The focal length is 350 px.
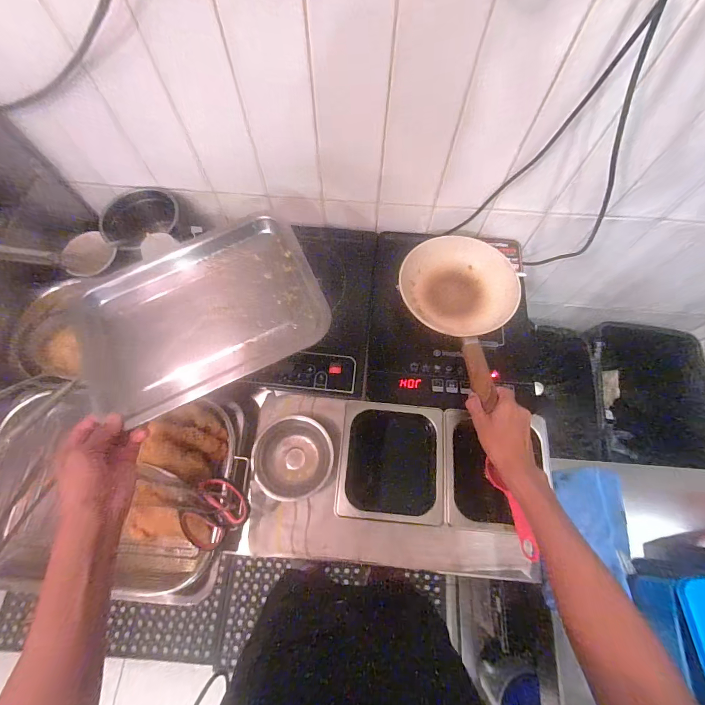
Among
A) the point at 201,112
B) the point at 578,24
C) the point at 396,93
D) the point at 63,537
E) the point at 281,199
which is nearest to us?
the point at 63,537

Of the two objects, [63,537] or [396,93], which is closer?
[63,537]

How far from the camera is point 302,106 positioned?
505 mm

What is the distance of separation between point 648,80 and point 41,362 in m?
0.97

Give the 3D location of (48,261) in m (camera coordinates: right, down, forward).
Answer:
(-0.525, -0.158, 0.609)

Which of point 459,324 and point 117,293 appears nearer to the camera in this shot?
point 117,293

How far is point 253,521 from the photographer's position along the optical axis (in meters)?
0.58

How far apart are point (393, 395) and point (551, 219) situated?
1.475 ft

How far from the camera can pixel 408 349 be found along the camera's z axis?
2.037ft

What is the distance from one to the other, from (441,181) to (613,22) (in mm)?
262

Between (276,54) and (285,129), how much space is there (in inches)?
4.05

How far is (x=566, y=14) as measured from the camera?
1.257 feet

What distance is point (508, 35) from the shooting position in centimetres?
40.6

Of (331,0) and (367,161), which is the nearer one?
(331,0)

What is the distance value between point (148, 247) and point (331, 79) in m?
0.38

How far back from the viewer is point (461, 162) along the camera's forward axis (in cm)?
56.3

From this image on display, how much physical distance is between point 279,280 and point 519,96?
0.40 m

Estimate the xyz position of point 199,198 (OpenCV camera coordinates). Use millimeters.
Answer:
(-298, -301, 687)

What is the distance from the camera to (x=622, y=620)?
0.33 meters

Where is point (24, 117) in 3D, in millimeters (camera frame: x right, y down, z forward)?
(-519, -371, 556)

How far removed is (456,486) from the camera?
1.757ft

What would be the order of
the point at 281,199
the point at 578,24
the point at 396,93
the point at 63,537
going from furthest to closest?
the point at 281,199 > the point at 396,93 > the point at 578,24 > the point at 63,537

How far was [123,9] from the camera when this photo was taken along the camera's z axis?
0.41 metres
